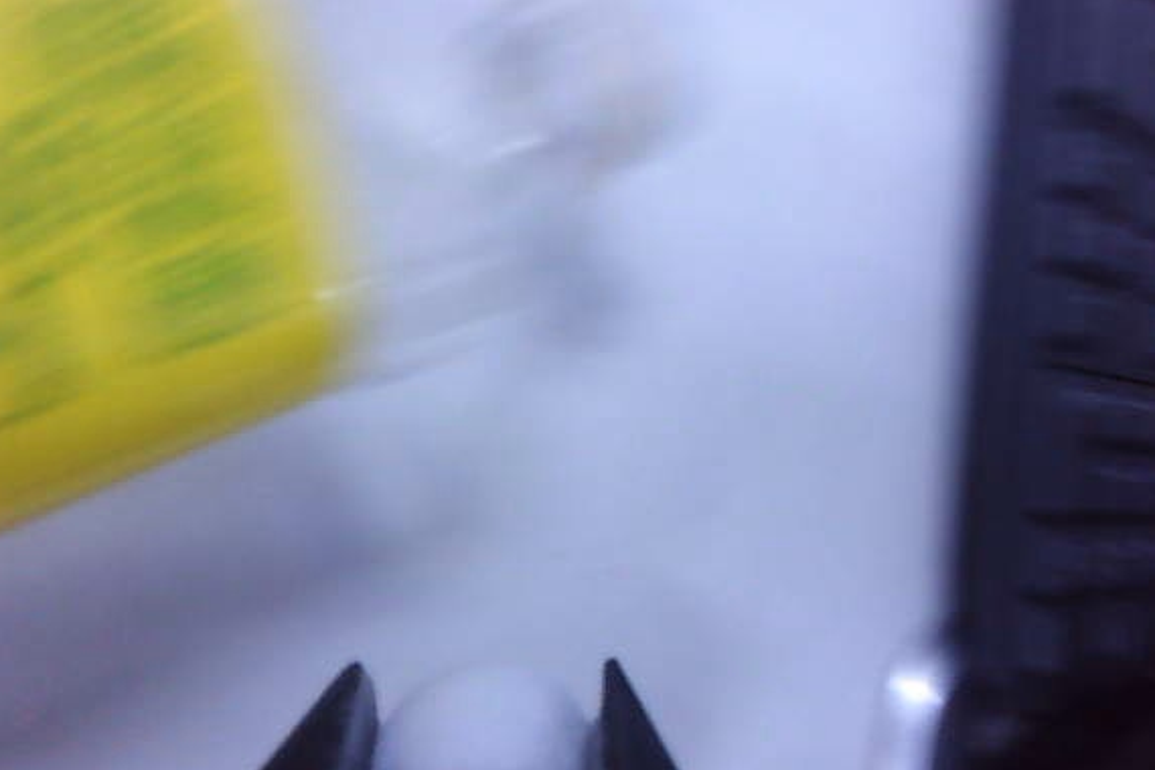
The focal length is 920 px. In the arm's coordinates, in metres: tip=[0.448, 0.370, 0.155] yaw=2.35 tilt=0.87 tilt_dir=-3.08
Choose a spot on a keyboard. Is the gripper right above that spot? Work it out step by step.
Keyboard: at (1103, 343)
Where the gripper would land: (271, 563)
Gap right in the picture ≈ 0.198 m
Gap up in the picture ≈ 0.043 m
Picture right, in the arm's axes = (cos(yaw), sin(yaw)) = (cos(2.35), sin(2.35)) = (-0.703, 0.711)
Picture up, in the arm's axes = (-sin(yaw), cos(yaw)) = (-0.711, -0.703)
Move = gap right * picture right + gap up * picture up = 0.198 * (-0.703, 0.711) + 0.043 * (-0.711, -0.703) = (-0.170, 0.111) m
Goal = tip + move = (0.448, 0.370) + (-0.170, 0.111) = (0.278, 0.481) m
Distance to move = sqrt((-0.170)^2 + 0.111^2) = 0.203 m
Lined up (within 0.02 m)? 0.203 >= 0.02, so no
